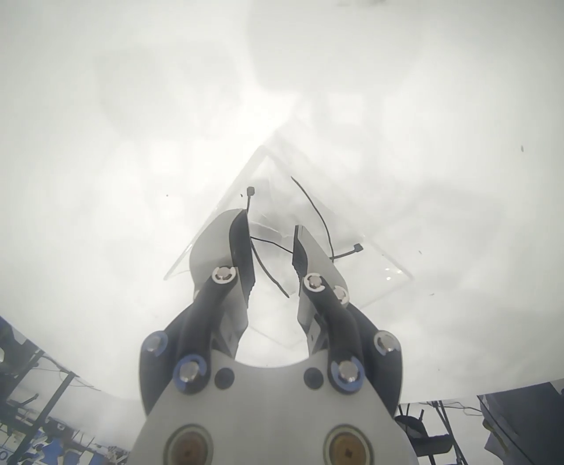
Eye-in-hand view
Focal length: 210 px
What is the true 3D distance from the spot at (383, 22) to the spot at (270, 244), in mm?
approximately 132 millimetres
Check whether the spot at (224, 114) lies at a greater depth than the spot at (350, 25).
yes
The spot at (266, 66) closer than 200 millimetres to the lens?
yes
